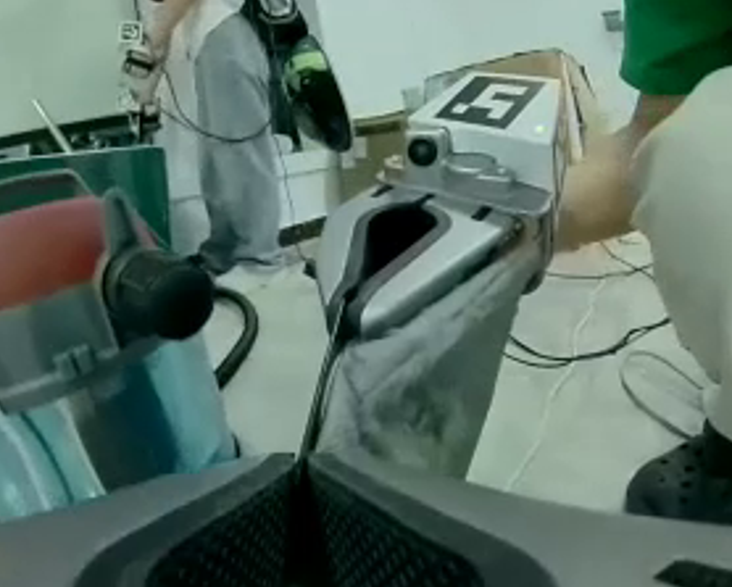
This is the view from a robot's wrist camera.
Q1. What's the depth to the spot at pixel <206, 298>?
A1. approx. 241 millimeters

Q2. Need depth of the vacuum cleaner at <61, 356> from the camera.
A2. approx. 230 millimeters

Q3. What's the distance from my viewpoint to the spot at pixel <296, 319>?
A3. approx. 1081 millimeters

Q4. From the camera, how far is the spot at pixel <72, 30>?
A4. approx. 1114 millimeters

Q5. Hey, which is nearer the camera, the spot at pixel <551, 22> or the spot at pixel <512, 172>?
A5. the spot at pixel <512, 172>

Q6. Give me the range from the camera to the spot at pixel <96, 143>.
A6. approx. 1317 millimeters

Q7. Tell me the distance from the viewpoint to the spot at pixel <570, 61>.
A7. approx. 1184 millimeters

